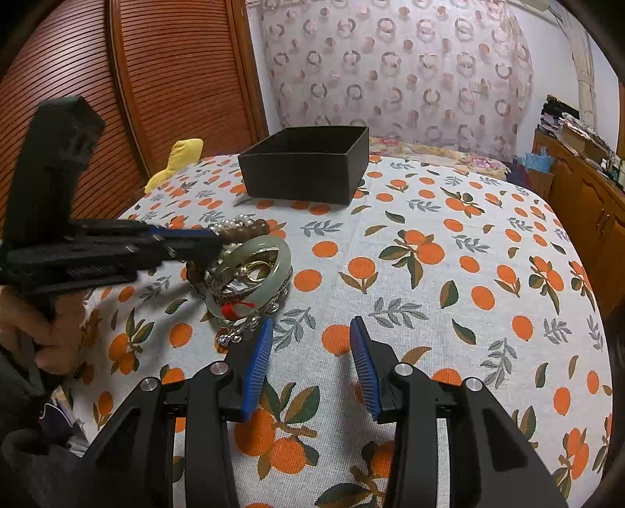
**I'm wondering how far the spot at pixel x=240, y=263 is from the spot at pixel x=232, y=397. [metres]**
0.13 m

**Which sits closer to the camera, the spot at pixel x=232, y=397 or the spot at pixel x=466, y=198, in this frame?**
the spot at pixel x=232, y=397

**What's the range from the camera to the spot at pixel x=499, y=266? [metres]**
0.16 m

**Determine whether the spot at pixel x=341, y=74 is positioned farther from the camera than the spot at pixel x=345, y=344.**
yes

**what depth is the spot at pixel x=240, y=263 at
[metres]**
0.18 m

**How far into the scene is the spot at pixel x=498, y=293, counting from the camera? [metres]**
0.14 m

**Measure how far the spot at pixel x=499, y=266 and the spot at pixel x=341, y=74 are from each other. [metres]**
2.11 m

